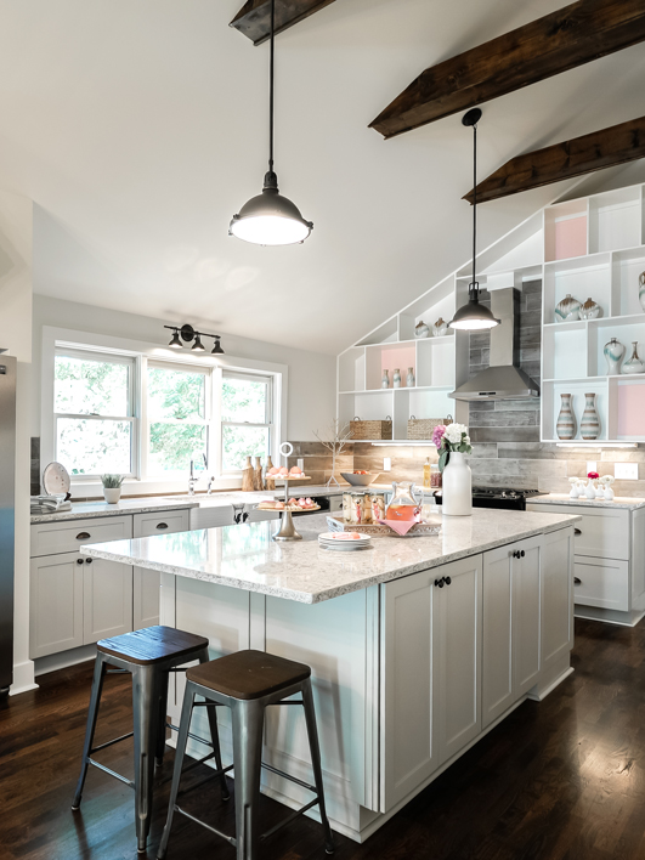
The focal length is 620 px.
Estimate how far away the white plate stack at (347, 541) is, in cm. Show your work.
Edges: (318, 540), (371, 540)
Real size ≈ 21.0 cm
Size in the image = 371 − 318 = 53 px
Distance from the camera = focal length × real size / size in the image = 620 × 21.0 / 53 = 245.7 cm
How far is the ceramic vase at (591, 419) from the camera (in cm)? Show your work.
Edges: (590, 392), (589, 439)
Real size ≈ 39.5 cm
Size in the image = √((590 − 589)² + (439 − 392)²) = 47 px
Distance from the camera = focal length × real size / size in the image = 620 × 39.5 / 47 = 521.1 cm
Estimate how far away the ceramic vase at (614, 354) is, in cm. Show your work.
Edges: (617, 339), (607, 374)
Real size ≈ 30.1 cm
Size in the image = √((617 − 607)² + (374 − 339)²) = 36 px
Distance from the camera = focal length × real size / size in the image = 620 × 30.1 / 36 = 518.4 cm
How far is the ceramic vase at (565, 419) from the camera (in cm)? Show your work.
Edges: (566, 393), (566, 439)
Real size ≈ 40.1 cm
Size in the image = 439 − 393 = 46 px
Distance from the camera = focal length × real size / size in the image = 620 × 40.1 / 46 = 540.5 cm
